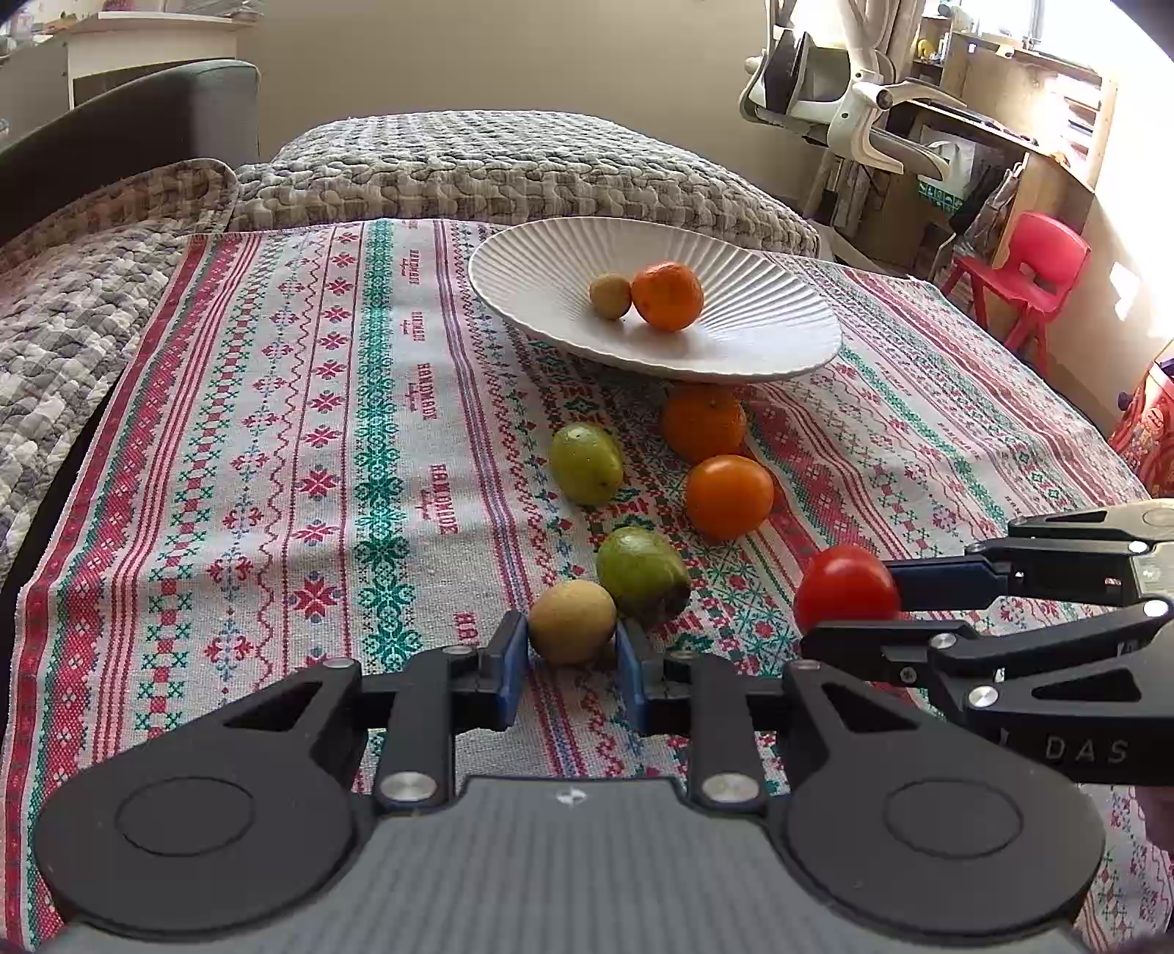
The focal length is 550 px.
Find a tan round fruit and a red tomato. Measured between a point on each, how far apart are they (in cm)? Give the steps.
Tan round fruit: at (572, 617), depth ≈ 15.0 cm
Red tomato: at (845, 581), depth ≈ 15.0 cm
Gap across the image ≈ 8.3 cm
Depth gap = 15.0 - 15.0 = 0.0 cm
Total distance = √(gap across the image² + depth gap²) = √(8.3² + 0.0²) = 8.3 cm
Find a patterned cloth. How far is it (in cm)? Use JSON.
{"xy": [315, 468], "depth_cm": 20.5}
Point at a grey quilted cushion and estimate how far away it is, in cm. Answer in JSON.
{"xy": [483, 166], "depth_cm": 40.5}
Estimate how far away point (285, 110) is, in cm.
128.3
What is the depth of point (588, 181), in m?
0.429
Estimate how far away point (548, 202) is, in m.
0.419
